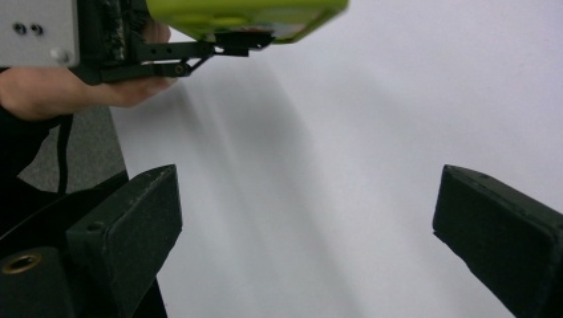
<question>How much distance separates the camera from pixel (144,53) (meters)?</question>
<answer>0.192 m.</answer>
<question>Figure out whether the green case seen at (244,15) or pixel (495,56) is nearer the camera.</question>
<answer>The green case seen at (244,15).</answer>
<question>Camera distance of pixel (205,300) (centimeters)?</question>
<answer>24.6 cm.</answer>
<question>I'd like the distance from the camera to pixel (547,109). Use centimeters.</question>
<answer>26.9 cm.</answer>
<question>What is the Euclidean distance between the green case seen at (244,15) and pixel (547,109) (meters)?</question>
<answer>0.304 m.</answer>
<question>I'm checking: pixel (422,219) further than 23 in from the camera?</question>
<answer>No.</answer>
